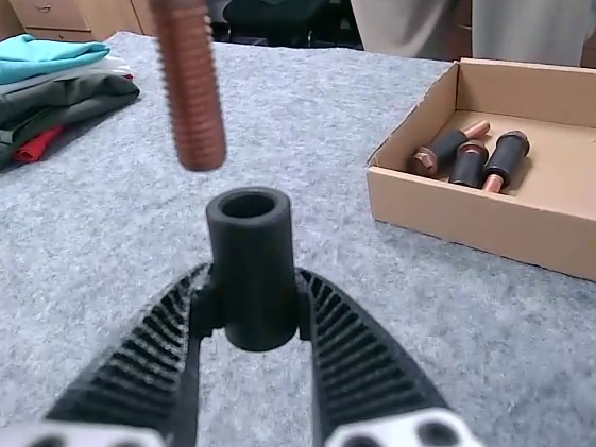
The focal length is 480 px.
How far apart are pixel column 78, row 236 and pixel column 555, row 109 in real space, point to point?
roughly 343 mm
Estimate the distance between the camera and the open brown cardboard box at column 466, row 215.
roughly 255 mm
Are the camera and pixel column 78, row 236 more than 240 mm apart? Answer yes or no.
yes
